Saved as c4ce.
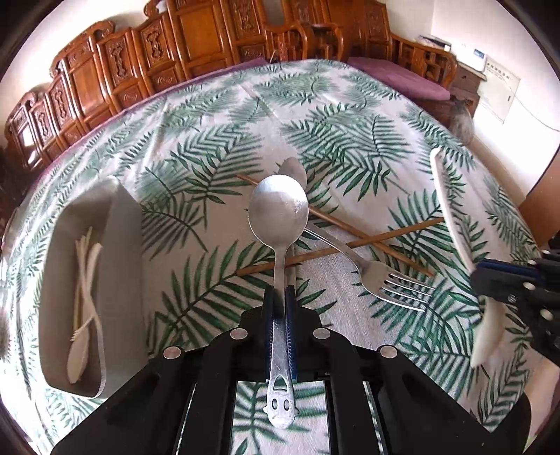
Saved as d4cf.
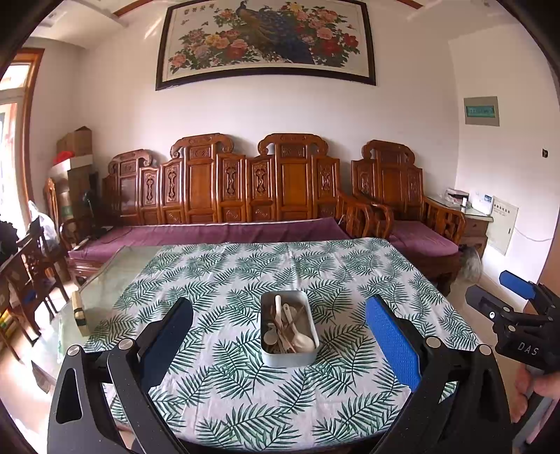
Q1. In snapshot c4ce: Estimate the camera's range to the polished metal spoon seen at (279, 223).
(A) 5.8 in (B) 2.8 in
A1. (A) 5.8 in

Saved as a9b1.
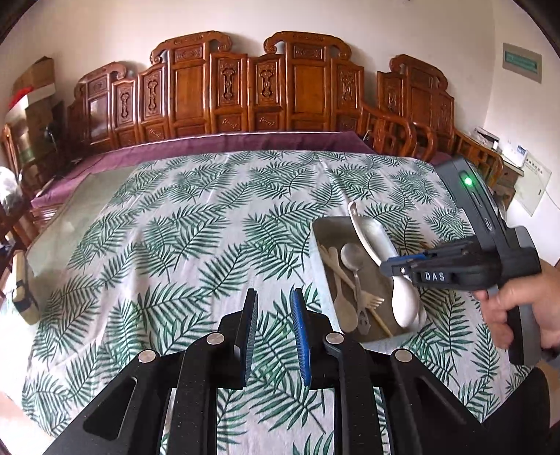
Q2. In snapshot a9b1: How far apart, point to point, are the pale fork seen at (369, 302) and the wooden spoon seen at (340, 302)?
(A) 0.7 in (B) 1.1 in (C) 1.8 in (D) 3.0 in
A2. (C) 1.8 in

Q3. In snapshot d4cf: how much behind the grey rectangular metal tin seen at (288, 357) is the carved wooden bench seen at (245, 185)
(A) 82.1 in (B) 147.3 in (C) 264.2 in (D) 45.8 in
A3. (D) 45.8 in

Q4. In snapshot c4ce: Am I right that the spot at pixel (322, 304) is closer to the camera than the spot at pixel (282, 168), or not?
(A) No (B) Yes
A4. (B) Yes

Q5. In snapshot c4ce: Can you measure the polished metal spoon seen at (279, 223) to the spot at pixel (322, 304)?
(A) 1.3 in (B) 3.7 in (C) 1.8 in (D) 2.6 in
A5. (D) 2.6 in

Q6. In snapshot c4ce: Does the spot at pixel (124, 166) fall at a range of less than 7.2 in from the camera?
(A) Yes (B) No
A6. (B) No

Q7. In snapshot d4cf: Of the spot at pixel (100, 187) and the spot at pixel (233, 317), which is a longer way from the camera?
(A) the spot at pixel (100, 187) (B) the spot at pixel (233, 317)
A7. (A) the spot at pixel (100, 187)

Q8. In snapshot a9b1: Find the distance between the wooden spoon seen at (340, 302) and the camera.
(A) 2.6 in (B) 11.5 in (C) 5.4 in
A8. (B) 11.5 in

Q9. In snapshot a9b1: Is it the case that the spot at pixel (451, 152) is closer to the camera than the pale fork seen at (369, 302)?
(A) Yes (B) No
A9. (B) No

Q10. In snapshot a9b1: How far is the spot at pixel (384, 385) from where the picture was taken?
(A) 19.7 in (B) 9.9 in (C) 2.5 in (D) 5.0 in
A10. (C) 2.5 in

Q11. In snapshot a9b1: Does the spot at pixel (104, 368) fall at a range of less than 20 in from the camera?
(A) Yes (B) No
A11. (A) Yes

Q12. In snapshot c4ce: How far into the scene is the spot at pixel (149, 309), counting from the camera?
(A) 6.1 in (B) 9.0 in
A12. (A) 6.1 in

